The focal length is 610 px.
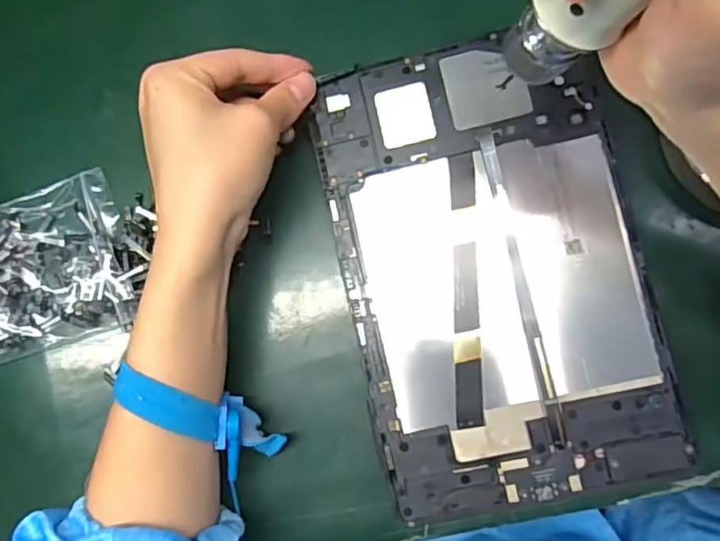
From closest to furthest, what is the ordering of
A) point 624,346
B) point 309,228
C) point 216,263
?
point 216,263
point 624,346
point 309,228

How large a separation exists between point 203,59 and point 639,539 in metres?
0.371

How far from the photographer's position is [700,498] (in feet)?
1.296

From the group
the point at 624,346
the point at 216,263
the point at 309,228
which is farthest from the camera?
the point at 309,228

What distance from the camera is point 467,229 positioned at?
332 millimetres

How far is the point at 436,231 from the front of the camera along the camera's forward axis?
1.096 ft

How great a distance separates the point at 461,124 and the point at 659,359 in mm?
157

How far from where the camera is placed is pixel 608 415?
31.6 centimetres

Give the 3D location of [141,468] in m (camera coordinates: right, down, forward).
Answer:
(-0.104, 0.094, 0.284)

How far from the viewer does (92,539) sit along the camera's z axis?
27.3 centimetres

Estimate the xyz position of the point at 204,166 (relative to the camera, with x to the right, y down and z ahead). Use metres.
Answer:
(-0.072, -0.048, 0.281)

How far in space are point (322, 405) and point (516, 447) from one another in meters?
0.109

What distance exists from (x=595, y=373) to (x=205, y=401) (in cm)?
19.8

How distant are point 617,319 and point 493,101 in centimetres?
13.1

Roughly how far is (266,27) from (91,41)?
120mm

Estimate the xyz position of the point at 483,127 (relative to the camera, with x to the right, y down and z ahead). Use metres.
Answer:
(0.065, -0.076, 0.335)

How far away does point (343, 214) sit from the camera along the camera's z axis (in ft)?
1.105

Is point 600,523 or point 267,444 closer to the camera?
point 267,444

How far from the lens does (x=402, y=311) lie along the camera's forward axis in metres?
0.331

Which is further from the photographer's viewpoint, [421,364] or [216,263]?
[421,364]

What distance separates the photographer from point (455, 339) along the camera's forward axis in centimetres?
32.8

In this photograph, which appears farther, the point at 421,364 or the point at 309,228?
the point at 309,228

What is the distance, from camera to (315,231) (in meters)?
0.362
